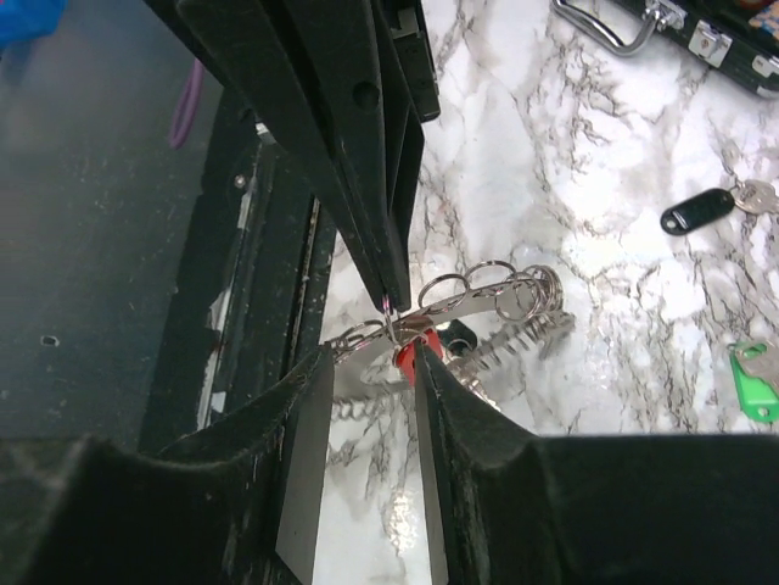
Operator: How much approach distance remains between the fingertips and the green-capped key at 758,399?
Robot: Something like 2 in.
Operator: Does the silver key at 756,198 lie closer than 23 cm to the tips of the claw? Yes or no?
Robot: no
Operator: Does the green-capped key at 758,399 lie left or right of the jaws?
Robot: It's right for the green-capped key at 758,399.
